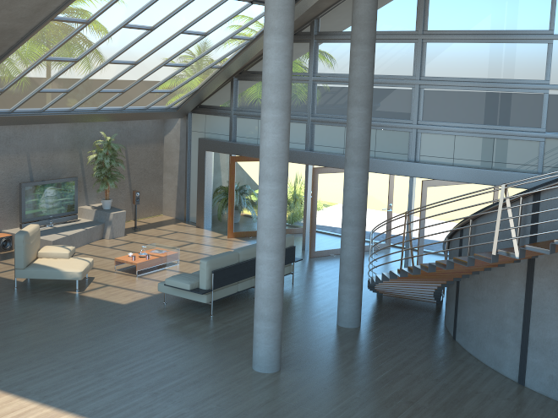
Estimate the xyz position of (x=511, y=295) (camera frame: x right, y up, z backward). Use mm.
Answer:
(3063, -1141, -10003)

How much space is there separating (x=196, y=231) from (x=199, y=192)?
41.2 inches

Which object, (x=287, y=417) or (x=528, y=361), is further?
(x=528, y=361)

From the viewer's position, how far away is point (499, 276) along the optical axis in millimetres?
10228

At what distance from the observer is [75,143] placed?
1759 centimetres

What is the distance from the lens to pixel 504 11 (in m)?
13.9

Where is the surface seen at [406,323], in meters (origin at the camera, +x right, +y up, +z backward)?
(2.04, -1.84, -12.20)

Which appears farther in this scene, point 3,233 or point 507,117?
point 3,233

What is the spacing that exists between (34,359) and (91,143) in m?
8.79

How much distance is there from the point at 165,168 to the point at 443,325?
10.3 metres

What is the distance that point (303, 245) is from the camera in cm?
1699

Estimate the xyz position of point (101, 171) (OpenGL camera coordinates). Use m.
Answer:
(-4.14, 0.89, -17.43)

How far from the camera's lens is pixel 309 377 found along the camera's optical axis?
987 cm

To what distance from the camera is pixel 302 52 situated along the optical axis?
16.5 metres

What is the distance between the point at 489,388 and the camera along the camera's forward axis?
9.78m

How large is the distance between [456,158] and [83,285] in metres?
7.49

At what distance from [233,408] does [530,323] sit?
3.94m

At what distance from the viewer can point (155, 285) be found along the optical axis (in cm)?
1379

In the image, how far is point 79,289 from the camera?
13.3m

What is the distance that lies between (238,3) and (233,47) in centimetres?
227

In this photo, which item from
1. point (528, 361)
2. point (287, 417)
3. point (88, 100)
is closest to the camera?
point (287, 417)

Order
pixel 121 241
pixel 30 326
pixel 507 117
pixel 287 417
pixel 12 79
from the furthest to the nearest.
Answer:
1. pixel 121 241
2. pixel 507 117
3. pixel 12 79
4. pixel 30 326
5. pixel 287 417
